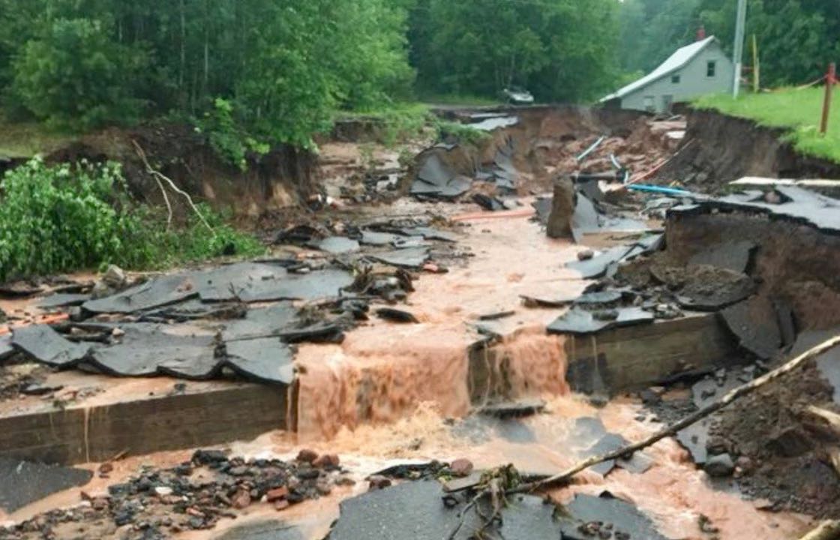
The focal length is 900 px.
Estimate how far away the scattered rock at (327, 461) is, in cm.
868.8
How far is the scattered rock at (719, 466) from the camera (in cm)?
886.7
